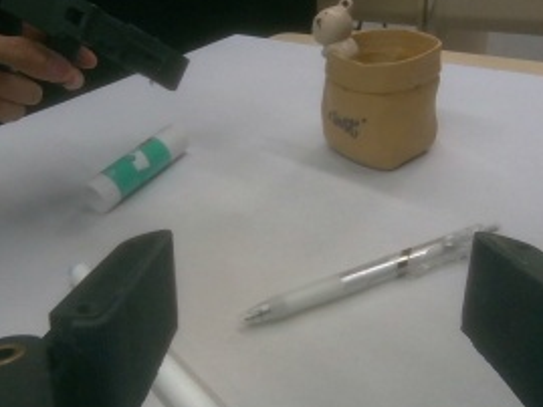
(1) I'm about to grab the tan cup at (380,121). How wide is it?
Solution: Around 7.5 cm across.
